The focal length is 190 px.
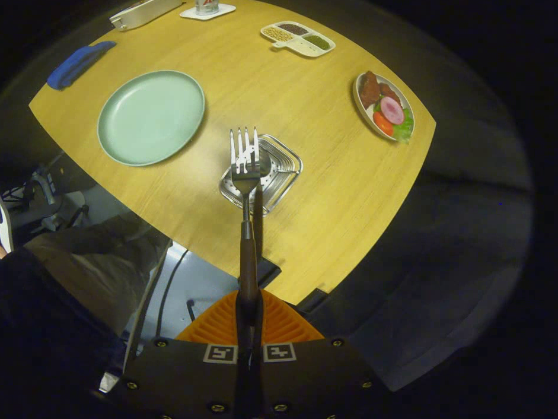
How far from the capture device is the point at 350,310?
0.413m

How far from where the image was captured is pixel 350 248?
39.2cm

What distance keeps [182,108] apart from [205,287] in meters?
1.113

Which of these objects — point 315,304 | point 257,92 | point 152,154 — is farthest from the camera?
point 315,304

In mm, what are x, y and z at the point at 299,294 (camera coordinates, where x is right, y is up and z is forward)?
(52, -210, 386)

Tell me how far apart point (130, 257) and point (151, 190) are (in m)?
0.316

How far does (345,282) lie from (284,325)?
371mm

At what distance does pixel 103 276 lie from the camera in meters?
0.257

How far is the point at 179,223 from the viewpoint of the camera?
0.306 metres

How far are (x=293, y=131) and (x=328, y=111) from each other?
0.322 feet

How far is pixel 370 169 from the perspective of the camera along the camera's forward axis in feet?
1.224

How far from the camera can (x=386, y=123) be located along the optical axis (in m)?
0.345

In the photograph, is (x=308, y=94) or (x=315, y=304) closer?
(x=308, y=94)

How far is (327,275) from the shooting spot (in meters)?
0.392

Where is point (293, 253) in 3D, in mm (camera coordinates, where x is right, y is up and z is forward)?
(30, -97, 365)

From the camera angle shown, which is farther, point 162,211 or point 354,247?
point 354,247

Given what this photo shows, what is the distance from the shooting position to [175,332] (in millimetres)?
990

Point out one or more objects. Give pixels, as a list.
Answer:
- fork (245, 174)
